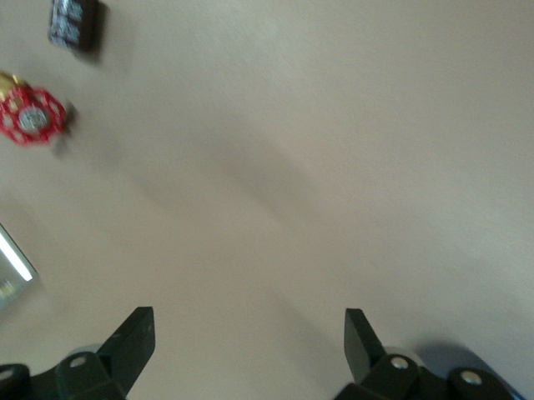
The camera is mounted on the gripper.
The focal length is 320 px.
If the gripper closed right now aiming at the red handwheel, on which side of the gripper, from the camera's view, would the red handwheel be left behind, left or right?
left
With the picture turned half a revolution, where would the gripper lie relative to the red handwheel, left or right?
left
For a narrow frame that holds only half the photo, right or left, which half should go in so the dark brown electrolytic capacitor is included?
left
Should the operator aim the camera further left or right to frame the dark brown electrolytic capacitor in the middle?
left
